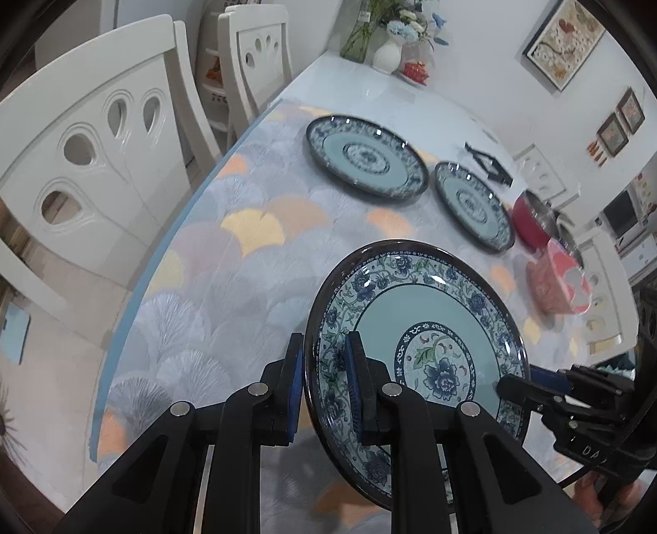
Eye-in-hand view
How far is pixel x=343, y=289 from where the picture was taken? Roughly 13.8 centimetres
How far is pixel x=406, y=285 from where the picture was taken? Roughly 16.5 centimetres
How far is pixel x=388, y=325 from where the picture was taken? Roughly 14.6 centimetres
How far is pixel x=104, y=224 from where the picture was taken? Roughly 20.7 centimetres
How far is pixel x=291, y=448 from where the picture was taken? Roughly 14.0 centimetres
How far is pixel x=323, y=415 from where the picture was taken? Roughly 9.5 centimetres
